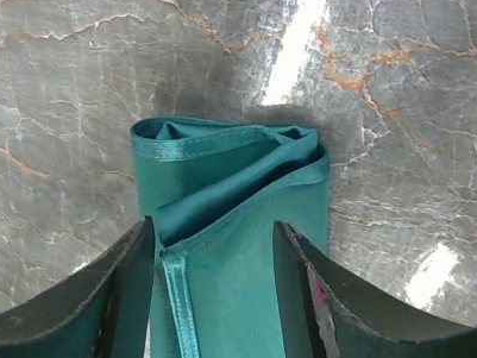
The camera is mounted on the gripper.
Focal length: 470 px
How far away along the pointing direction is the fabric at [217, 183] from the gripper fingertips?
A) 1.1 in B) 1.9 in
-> A
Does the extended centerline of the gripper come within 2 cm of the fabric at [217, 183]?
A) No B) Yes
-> B
